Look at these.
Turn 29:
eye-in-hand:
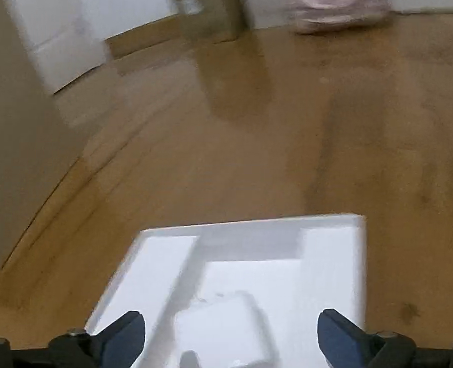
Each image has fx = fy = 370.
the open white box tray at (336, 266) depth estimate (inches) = 8.2
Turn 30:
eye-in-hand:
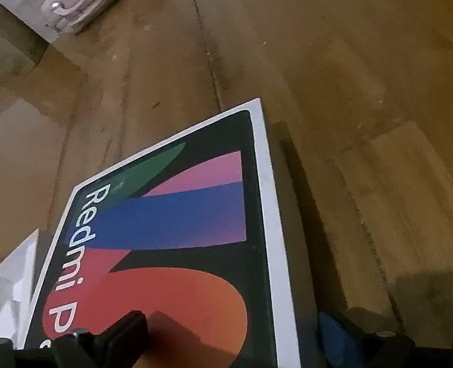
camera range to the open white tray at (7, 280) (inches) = 15.9
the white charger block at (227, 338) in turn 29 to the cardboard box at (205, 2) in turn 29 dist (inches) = 43.7
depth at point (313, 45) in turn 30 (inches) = 12.6
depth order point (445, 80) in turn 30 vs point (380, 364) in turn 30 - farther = point (445, 80) in turn 30
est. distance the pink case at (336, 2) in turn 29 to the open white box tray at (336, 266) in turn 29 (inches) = 31.4
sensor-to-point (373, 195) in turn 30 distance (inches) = 8.2
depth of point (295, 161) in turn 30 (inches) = 10.1
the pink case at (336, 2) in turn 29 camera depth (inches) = 31.6
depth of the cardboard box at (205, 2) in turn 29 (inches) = 42.5
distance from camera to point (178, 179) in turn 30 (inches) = 7.9
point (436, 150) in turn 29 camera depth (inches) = 13.2
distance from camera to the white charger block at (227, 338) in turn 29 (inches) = 7.6
